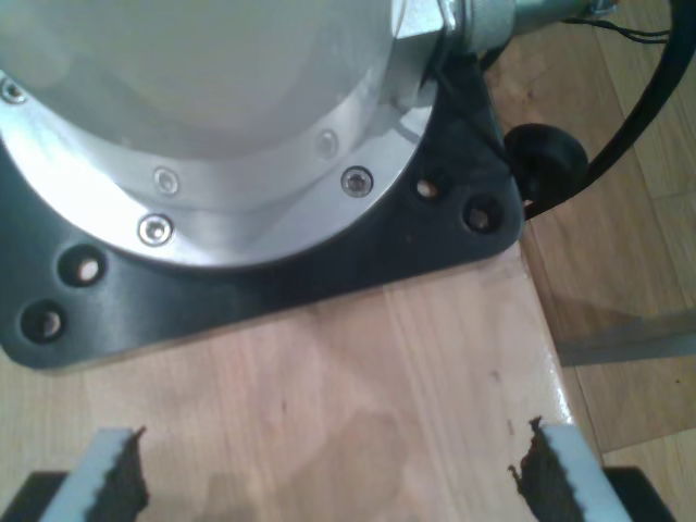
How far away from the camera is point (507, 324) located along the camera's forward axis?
0.616ft

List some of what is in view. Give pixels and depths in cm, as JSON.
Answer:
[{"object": "black plate", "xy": [413, 238], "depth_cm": 18.6}]

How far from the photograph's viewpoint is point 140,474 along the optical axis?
5.04 inches

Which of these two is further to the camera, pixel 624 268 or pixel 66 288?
pixel 624 268

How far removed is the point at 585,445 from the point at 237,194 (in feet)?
0.255

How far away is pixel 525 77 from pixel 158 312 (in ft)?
3.180

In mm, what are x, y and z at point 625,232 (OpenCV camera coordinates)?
(405, -50, 980)

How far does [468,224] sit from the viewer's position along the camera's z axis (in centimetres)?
18.8

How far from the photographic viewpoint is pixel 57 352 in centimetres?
17.4

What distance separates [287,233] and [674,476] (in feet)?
3.057

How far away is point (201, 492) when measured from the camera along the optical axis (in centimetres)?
17.6

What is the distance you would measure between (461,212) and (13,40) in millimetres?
133

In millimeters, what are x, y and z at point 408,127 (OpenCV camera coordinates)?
(15, -35, 169)

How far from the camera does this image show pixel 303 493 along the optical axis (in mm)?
178

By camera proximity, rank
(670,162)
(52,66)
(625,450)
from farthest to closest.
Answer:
(670,162)
(625,450)
(52,66)

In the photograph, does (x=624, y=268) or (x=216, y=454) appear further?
(x=624, y=268)

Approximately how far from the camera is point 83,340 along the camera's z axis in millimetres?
175

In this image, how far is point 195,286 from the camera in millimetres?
169
